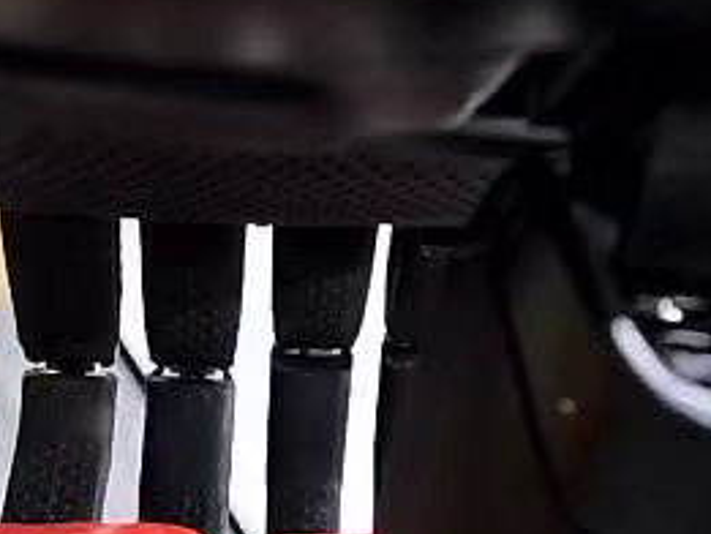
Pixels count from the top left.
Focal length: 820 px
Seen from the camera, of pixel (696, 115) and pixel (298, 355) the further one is pixel (298, 355).
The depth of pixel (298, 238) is 6 inches.
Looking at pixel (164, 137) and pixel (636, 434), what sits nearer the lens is pixel (636, 434).
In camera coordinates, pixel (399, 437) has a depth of 2 inches.
